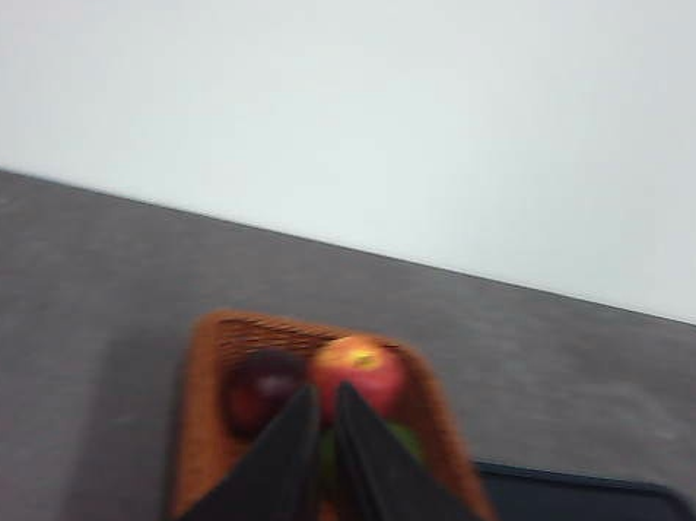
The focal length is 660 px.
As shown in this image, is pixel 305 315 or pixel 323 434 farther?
pixel 305 315

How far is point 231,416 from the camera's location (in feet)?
1.527

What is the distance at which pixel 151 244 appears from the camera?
2.270 ft

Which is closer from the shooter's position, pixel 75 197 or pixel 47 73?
pixel 47 73

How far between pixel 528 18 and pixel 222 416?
1.769 ft

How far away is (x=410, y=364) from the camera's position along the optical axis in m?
0.547

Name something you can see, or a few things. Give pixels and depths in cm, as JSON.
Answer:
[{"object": "basket", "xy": [216, 348], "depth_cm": 49.1}]

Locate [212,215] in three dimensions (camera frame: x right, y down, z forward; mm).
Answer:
(-164, -55, 793)

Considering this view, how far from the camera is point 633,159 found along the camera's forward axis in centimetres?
84.5

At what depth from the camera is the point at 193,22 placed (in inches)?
26.49

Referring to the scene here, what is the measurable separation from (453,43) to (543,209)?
26.0 centimetres

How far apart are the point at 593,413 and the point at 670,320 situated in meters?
0.381

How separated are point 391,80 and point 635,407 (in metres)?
0.446

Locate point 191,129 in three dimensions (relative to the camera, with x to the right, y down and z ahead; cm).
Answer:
(-17.5, -14.7, 73.3)

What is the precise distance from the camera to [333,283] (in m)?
0.750

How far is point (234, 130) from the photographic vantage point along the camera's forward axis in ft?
2.433

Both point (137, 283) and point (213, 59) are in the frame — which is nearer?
point (137, 283)

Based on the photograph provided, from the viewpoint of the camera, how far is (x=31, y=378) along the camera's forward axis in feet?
1.548
